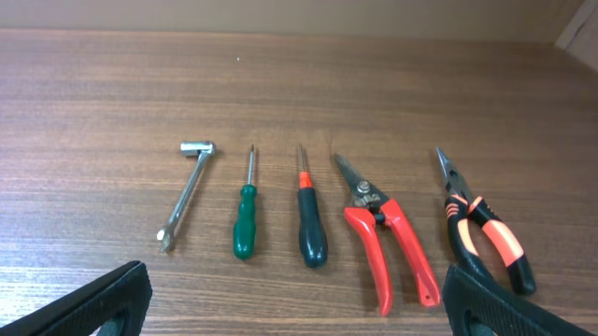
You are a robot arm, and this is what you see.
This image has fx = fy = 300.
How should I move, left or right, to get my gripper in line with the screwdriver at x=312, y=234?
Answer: right
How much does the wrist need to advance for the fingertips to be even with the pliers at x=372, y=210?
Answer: 163 millimetres
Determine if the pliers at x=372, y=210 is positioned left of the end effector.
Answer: no
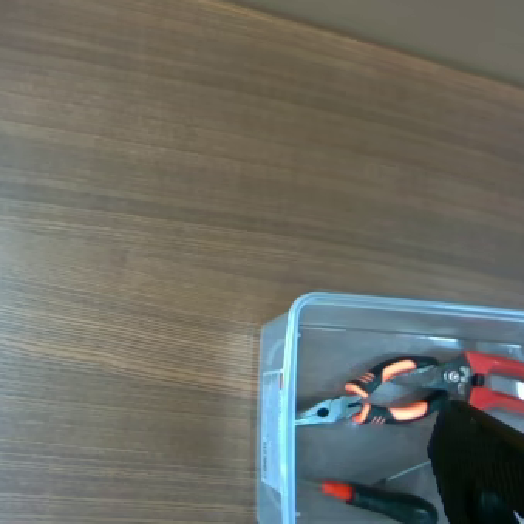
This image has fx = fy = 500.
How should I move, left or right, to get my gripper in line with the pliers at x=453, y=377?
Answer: right
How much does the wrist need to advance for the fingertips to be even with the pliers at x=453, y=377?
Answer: 271 millimetres
